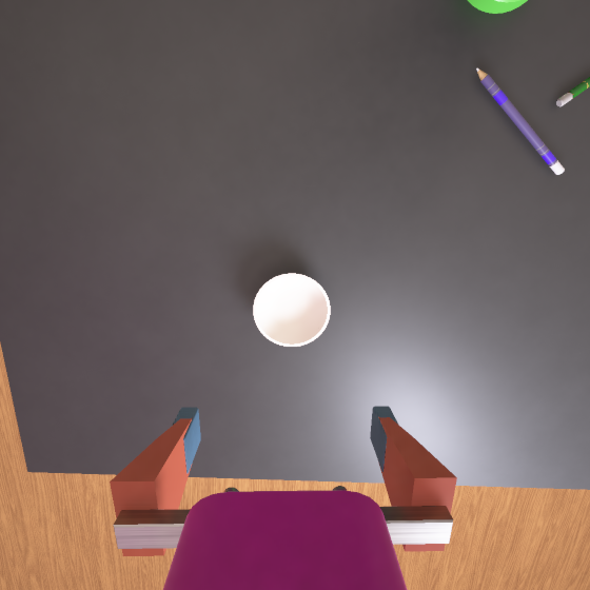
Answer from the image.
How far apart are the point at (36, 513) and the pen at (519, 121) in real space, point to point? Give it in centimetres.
184.4
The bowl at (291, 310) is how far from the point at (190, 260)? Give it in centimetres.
12.9
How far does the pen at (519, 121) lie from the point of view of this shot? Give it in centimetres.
31.9
